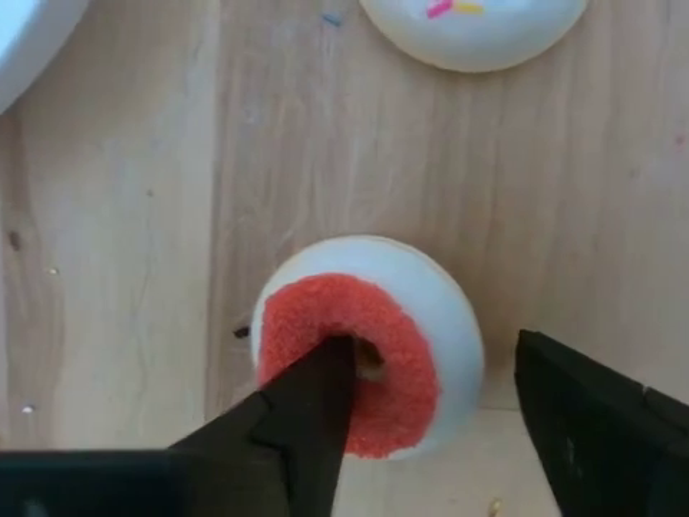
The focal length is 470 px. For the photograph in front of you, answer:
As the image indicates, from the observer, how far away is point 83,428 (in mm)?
116

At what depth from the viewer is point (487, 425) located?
10.8 centimetres

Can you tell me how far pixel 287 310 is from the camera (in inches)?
3.57

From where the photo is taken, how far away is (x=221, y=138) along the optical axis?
10.1 centimetres

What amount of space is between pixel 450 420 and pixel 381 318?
25 mm

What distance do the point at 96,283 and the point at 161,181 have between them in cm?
2.8

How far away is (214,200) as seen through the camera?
0.10m

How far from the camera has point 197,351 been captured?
0.11 meters

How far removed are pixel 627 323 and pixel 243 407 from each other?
8.6cm

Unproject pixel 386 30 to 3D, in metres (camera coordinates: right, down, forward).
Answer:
(0.008, -0.044, 0.089)

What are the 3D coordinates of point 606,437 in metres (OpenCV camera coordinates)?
(0.038, 0.026, 0.064)

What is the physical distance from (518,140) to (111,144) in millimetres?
87

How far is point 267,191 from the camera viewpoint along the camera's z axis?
4.02 inches

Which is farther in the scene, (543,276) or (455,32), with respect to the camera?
(543,276)

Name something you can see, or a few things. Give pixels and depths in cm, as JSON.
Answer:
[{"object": "tiny red donut", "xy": [369, 345], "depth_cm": 9.2}]

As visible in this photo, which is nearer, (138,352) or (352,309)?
(352,309)

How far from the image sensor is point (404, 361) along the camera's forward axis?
0.09 meters
